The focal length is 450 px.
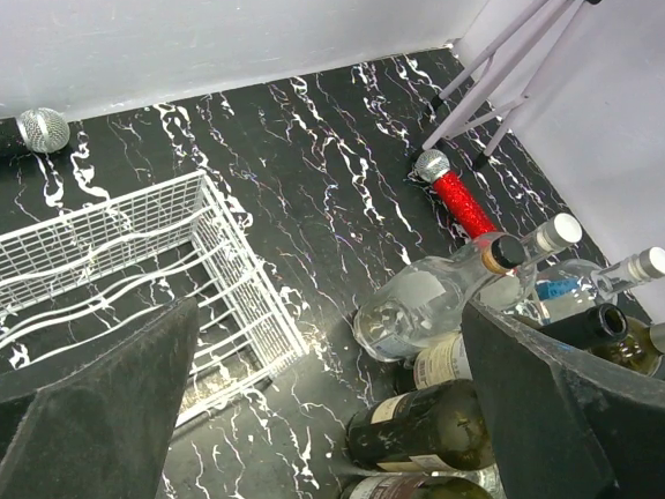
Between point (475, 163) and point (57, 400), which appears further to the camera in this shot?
point (475, 163)

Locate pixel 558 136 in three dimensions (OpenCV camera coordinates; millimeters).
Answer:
(418, -209, 831)

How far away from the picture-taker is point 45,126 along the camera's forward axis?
0.505 metres

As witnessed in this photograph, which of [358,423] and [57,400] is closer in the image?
[57,400]

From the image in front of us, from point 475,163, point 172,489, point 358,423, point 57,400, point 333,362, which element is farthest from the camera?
point 475,163

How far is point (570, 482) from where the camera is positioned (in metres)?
0.083

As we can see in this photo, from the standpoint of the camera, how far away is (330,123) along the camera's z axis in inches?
28.36

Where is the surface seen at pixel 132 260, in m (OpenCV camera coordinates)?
(-0.230, 0.013, 0.520)

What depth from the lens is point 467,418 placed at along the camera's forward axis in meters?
0.350

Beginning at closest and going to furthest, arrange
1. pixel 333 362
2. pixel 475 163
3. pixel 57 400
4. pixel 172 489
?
pixel 57 400
pixel 172 489
pixel 333 362
pixel 475 163

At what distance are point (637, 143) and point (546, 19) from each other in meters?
0.313

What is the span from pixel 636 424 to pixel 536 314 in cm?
66.0

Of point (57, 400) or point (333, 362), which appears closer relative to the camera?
point (57, 400)

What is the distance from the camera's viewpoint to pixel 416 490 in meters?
0.367

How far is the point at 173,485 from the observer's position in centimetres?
44.2

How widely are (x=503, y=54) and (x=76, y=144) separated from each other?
24.86 inches

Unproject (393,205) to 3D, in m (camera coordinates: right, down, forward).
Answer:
(0.093, -0.068, 0.693)

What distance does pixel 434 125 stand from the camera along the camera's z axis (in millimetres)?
803

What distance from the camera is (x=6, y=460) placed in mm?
62

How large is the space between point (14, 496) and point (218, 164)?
581mm

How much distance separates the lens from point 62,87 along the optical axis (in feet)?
1.761

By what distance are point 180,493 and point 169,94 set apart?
0.501m

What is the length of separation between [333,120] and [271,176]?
15.8cm
